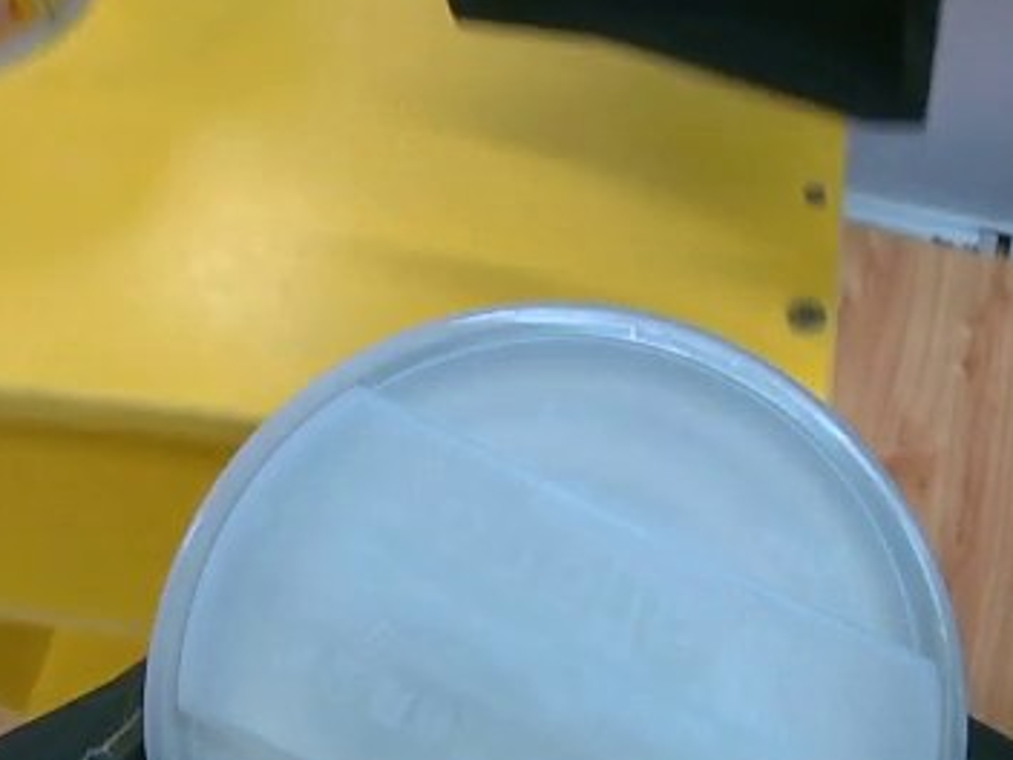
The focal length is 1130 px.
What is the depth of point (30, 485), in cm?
39.9
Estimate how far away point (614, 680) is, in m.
0.091
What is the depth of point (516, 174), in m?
0.245
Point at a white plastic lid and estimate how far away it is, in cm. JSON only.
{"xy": [559, 689], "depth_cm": 9.0}
